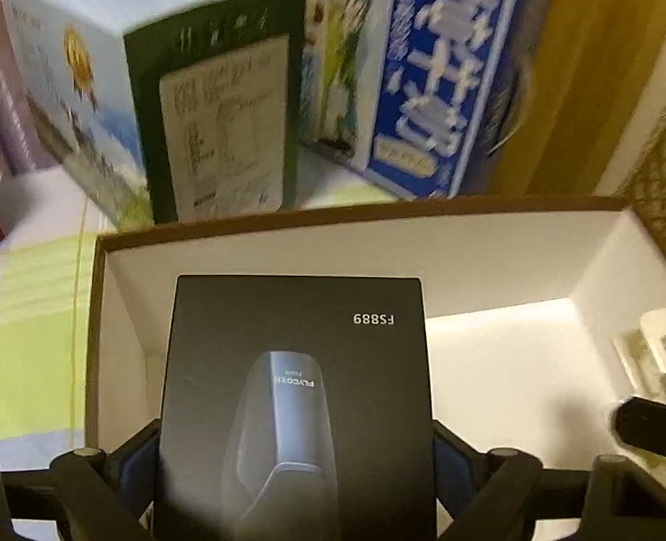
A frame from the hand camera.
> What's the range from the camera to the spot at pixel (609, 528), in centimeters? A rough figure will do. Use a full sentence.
The z-distance from the camera to the spot at pixel (609, 528) is 6 cm.
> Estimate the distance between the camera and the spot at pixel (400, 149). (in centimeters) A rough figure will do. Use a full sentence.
The camera is separated from the spot at pixel (400, 149) by 41 cm.
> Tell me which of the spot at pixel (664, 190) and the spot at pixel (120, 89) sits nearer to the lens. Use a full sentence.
Checking the spot at pixel (664, 190) against the spot at pixel (120, 89), the one with less depth is the spot at pixel (120, 89).
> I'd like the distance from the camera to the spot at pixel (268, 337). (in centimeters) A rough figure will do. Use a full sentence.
The camera sees the spot at pixel (268, 337) at a depth of 14 cm.
